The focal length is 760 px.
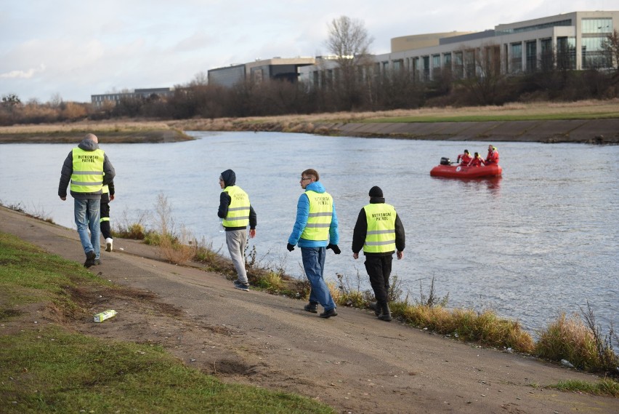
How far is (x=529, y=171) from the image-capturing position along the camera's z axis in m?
36.0

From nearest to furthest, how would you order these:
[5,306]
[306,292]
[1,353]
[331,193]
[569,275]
[1,353] < [5,306] < [306,292] < [569,275] < [331,193]

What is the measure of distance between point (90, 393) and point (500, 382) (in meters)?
4.19

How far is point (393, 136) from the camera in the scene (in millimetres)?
72500

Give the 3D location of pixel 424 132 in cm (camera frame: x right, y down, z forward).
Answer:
(1048, -681, 6906)

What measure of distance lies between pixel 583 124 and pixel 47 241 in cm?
4764

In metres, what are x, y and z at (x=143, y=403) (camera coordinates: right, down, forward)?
(-1.26, 1.49, 5.75)

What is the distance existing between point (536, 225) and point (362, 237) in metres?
12.1

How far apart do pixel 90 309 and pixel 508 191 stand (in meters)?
23.0

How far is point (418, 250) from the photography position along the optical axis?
17.9 meters

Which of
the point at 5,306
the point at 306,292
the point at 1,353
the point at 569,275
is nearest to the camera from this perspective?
the point at 1,353

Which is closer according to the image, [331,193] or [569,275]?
[569,275]

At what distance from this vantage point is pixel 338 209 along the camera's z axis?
997 inches

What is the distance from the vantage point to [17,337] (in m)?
7.34

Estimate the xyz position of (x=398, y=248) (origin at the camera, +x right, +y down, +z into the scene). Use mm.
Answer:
(1281, 596, 10922)

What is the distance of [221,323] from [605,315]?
6423mm

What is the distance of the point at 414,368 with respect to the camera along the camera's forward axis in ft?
25.7

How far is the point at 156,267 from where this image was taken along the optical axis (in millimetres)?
13578

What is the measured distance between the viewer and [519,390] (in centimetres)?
750

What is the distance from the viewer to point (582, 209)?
78.1ft

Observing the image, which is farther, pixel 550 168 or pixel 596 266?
pixel 550 168

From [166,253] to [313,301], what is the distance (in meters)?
5.38
